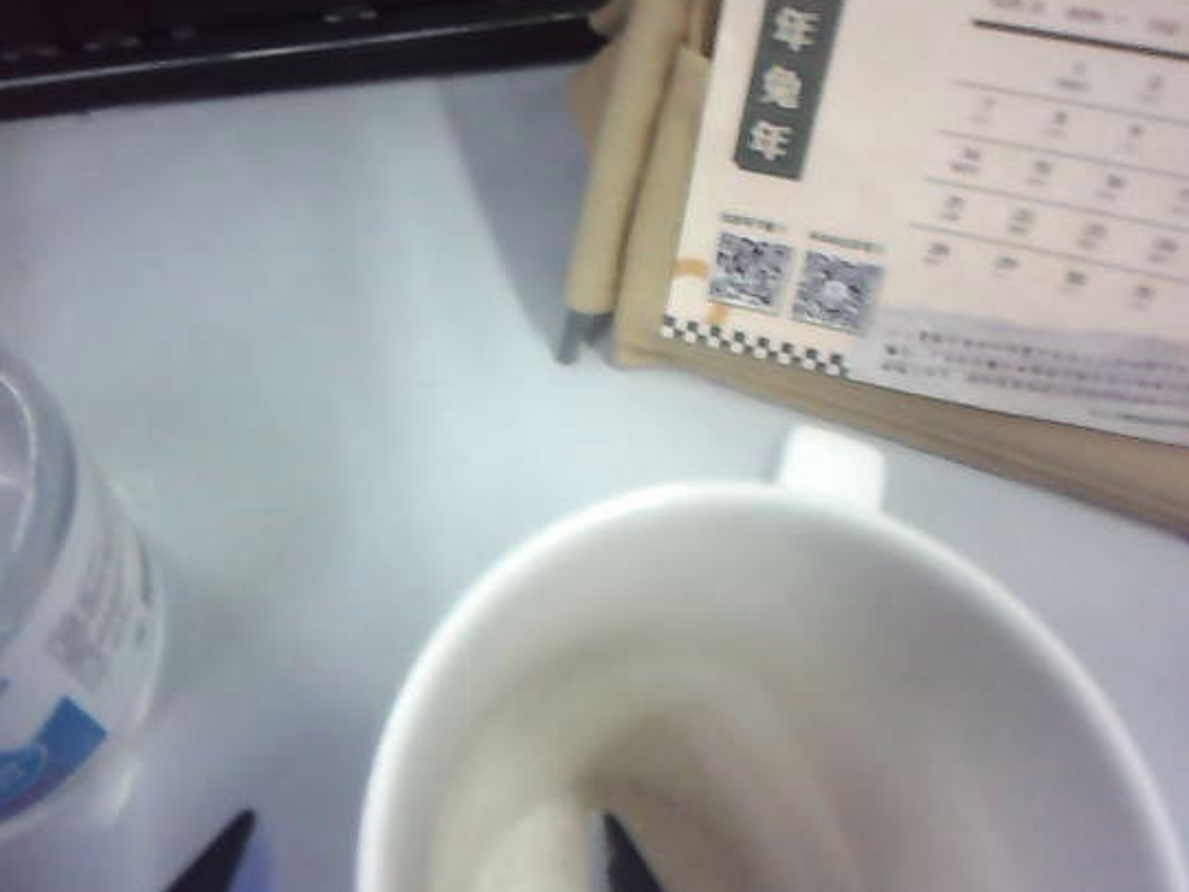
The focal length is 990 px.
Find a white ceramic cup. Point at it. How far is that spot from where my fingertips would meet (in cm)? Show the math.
Where the fingertips would meet: at (426, 830), depth ≈ 9.5 cm
White ceramic cup: at (853, 756), depth ≈ 15.0 cm
Forward = object depth − fingertip depth = 15.0 − 9.5 = 5.5 cm
Right of the fingertips ≈ 5.9 cm
Down from the fingertips ≈ 1.1 cm
Straight-line distance = √(forward² + right² + down²) = √(5.5² + 5.9² + 1.1²) = 8.1 cm
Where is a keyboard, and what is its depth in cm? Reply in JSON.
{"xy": [34, 5], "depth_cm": 29.9}
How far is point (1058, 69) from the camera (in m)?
0.204
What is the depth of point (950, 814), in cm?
13.3
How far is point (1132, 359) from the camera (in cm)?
22.8
